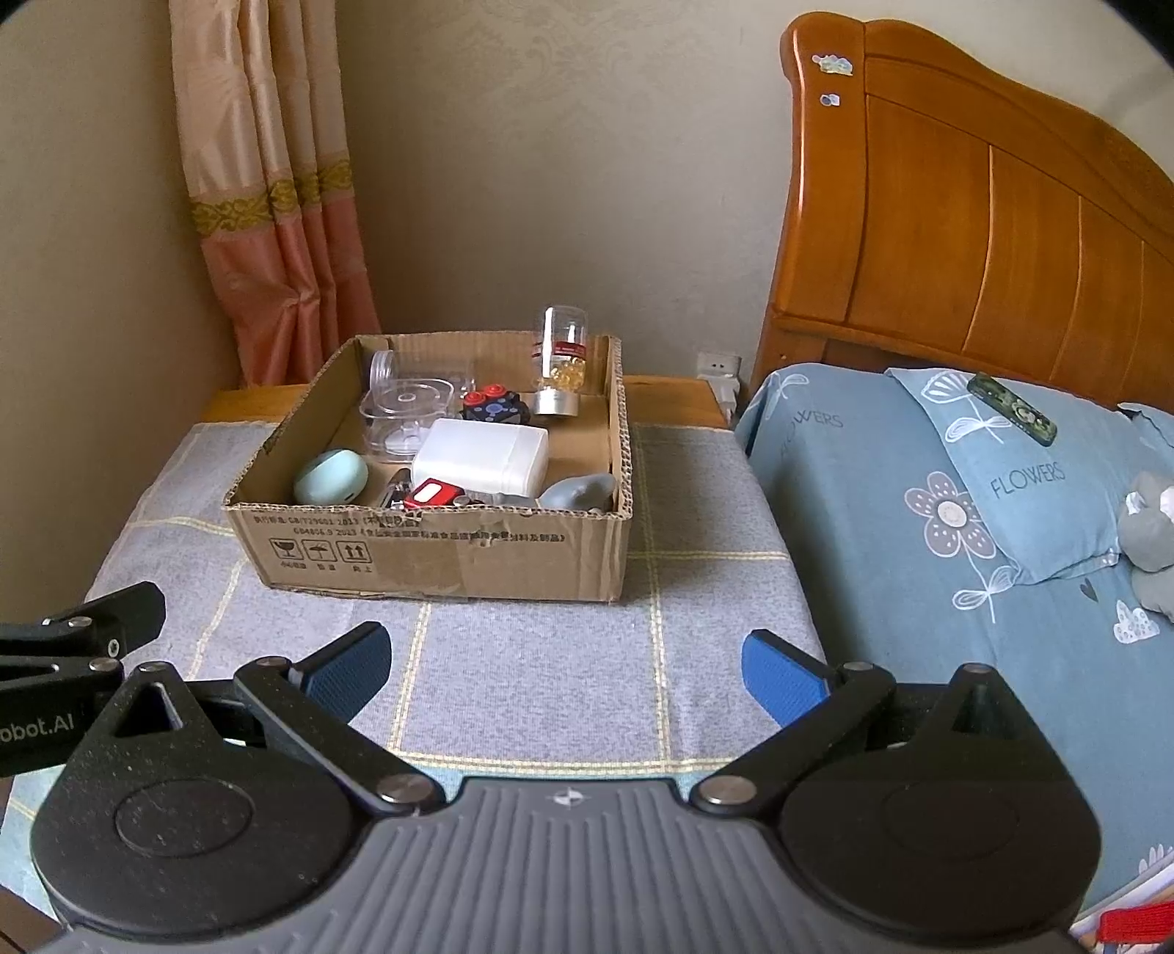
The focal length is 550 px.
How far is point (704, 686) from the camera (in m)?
0.310
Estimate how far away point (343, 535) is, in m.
0.301
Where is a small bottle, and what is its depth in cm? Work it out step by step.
Position in the image: (560, 336)
Endpoints: (533, 359), (586, 361)
Size in the image = sqrt((586 - 533)^2 + (361 - 359)^2) = 53 px
True size ≈ 4.5 cm
Distance = focal length * true size / size in the image = 550 * 4.5 / 53 = 46.7 cm
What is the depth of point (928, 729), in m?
0.061
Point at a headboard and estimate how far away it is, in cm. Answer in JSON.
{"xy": [968, 220], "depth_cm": 65.1}
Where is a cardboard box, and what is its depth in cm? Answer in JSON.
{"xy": [446, 551], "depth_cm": 31.1}
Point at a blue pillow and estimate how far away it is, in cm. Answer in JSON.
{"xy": [1004, 478], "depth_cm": 55.1}
